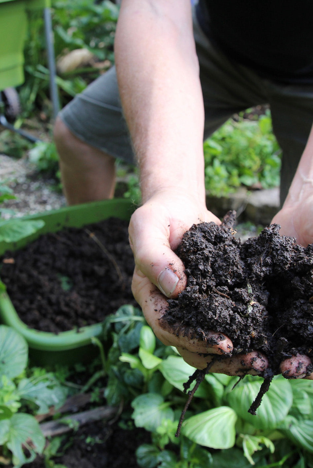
further back: the spot at pixel (x=179, y=102) or the metal rod seen at (x=51, y=61) = the metal rod seen at (x=51, y=61)
the spot at pixel (x=133, y=374) distance from the metal rod seen at (x=51, y=61) = 130.0cm
closer to viewer the spot at pixel (x=206, y=360) vs the spot at pixel (x=184, y=67) = the spot at pixel (x=206, y=360)
the spot at pixel (x=133, y=374) camera range = 118.4cm
